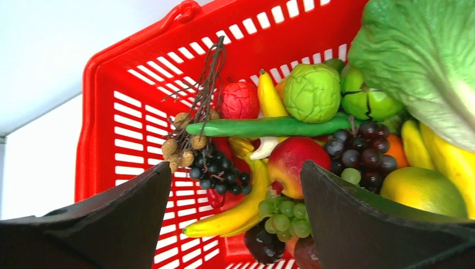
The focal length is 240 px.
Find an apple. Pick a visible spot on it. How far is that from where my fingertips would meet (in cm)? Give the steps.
Where the fingertips would meet: at (235, 165), depth: about 14.9 cm
Apple: at (294, 159), depth: about 26.9 cm
Ahead = object depth - fingertip depth = 26.9 - 14.9 = 12.0 cm
Right of the fingertips: about 6.4 cm
Down from the fingertips: about 0.8 cm
Total distance = sqrt(ahead^2 + right^2 + down^2) = sqrt(12.0^2 + 6.4^2 + 0.8^2) = 13.6 cm
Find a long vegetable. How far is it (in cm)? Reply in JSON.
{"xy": [269, 126], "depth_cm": 28.6}
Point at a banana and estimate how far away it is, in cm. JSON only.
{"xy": [235, 215], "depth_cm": 33.0}
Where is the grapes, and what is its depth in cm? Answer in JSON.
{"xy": [361, 147], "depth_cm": 26.8}
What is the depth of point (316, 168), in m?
0.124
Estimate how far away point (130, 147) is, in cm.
30.2
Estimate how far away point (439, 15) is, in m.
0.174
